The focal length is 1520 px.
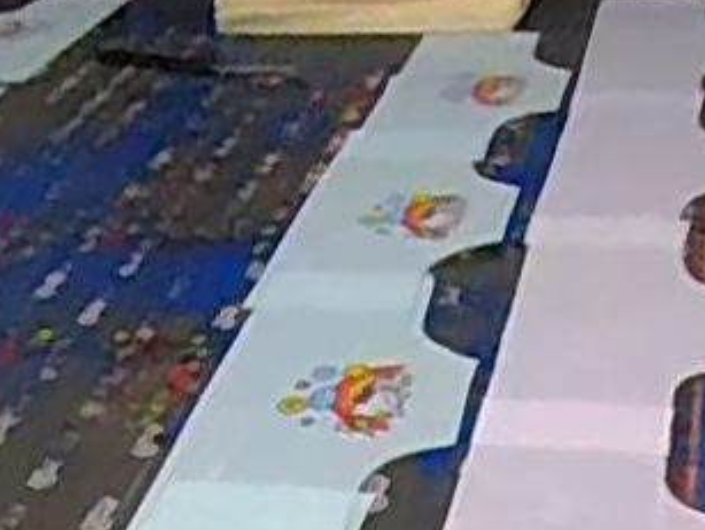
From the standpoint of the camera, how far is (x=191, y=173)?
1.28 m

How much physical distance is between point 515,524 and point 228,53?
2.755 feet

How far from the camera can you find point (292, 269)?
1090 millimetres

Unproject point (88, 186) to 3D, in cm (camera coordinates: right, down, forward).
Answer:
(-22.1, -6.5, 127.1)

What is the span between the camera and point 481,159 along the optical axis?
4.068ft

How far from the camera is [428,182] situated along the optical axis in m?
1.20

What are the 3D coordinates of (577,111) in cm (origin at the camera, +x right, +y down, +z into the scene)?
(20.8, -14.2, 140.1)

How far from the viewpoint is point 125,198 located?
1.24m

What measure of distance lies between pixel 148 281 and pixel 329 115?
0.32 m

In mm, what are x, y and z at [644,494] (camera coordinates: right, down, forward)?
(158, 124, 829)

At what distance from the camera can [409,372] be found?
957 millimetres

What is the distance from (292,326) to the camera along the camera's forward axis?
102.9 cm

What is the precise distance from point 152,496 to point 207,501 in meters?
0.04

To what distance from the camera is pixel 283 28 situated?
5.278 ft

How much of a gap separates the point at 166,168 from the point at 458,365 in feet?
1.36

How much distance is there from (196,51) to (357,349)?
64.0cm

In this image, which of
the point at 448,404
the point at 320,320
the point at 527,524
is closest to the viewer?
the point at 527,524

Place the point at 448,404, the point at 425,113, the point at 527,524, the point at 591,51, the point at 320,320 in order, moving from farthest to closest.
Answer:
the point at 591,51
the point at 425,113
the point at 320,320
the point at 448,404
the point at 527,524

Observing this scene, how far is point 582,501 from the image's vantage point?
828 mm

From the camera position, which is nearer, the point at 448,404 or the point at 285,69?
the point at 448,404

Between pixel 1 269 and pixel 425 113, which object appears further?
pixel 425 113

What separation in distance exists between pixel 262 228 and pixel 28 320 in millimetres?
197

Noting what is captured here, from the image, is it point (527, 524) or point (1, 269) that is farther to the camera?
point (1, 269)
